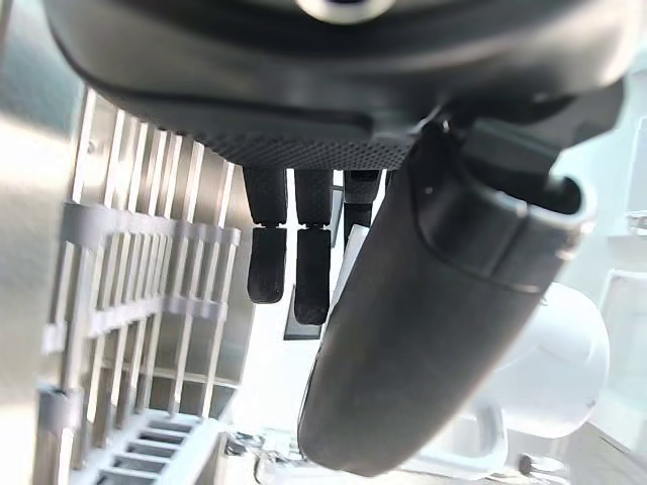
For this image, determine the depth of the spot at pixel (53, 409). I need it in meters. 0.135 m
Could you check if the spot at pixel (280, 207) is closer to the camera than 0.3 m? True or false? true
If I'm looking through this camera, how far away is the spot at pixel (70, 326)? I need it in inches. 5.8 in
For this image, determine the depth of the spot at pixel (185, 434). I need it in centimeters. 31.8 cm
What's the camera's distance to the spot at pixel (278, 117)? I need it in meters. 0.050 m
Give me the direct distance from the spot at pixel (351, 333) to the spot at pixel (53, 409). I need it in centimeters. 16.0 cm
